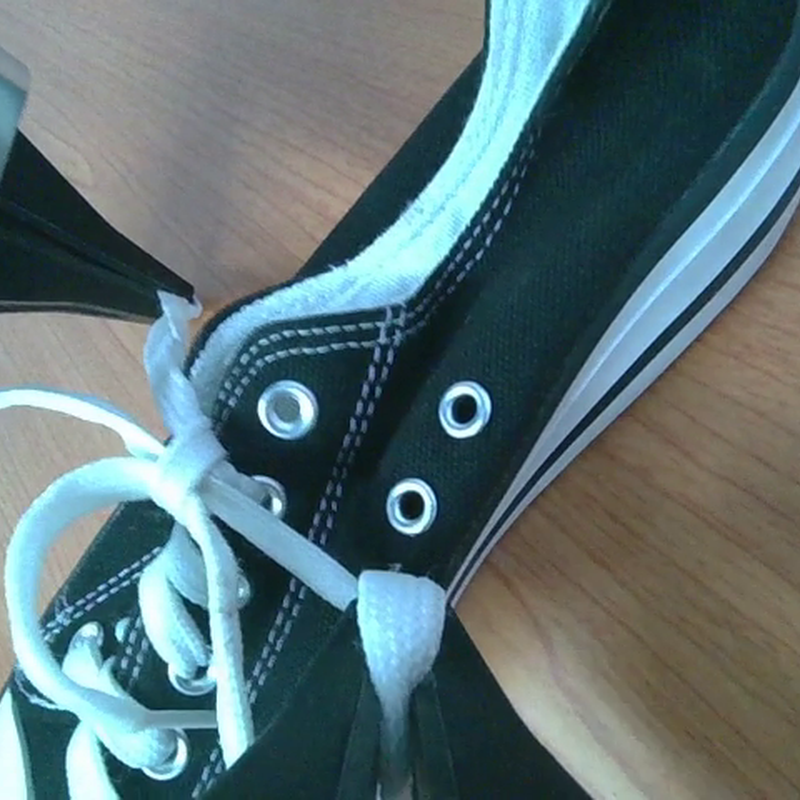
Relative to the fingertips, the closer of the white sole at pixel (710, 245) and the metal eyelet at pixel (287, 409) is the metal eyelet.
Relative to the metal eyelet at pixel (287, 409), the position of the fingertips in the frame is lower.
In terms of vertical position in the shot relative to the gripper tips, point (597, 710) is further down.
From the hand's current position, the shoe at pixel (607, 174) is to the right.
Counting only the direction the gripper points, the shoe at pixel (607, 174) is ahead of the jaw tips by 3 centimeters.
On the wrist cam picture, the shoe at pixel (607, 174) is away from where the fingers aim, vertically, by 6 centimeters up.
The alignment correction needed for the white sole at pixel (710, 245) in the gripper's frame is 5 centimeters right and 5 centimeters up.
